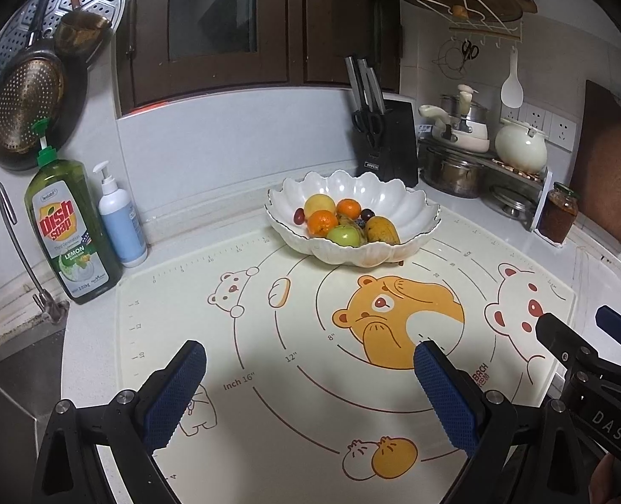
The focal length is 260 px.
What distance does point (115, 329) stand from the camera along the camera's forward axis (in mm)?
268

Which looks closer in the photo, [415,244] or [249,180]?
[415,244]

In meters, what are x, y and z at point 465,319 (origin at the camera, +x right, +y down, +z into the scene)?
(0.199, 0.083, 0.284)

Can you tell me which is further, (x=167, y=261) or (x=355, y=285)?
(x=167, y=261)

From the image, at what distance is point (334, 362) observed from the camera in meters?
0.247

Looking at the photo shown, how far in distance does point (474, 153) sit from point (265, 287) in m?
0.625

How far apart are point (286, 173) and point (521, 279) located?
1.703ft

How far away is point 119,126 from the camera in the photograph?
0.315 m

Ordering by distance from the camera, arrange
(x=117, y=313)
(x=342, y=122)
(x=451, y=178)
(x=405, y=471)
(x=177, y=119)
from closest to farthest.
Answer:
1. (x=405, y=471)
2. (x=117, y=313)
3. (x=177, y=119)
4. (x=342, y=122)
5. (x=451, y=178)

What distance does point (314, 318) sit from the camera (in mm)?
295

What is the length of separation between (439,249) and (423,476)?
1.186ft

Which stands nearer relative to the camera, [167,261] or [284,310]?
[284,310]

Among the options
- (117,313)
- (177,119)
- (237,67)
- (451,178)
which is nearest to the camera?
(117,313)

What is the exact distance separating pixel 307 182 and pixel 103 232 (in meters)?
0.384

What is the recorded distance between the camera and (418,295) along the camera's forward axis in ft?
1.065

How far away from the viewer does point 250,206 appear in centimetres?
53.1

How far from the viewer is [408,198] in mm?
467

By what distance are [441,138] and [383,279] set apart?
0.509 metres

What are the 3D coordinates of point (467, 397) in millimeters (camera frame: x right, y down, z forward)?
(50, 45, 62)

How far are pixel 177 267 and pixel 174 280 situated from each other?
3.3 centimetres

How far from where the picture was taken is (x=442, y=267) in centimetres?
37.5

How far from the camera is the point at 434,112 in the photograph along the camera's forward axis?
481 mm

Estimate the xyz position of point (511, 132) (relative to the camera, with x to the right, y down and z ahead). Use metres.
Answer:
(0.509, -0.318, 0.467)
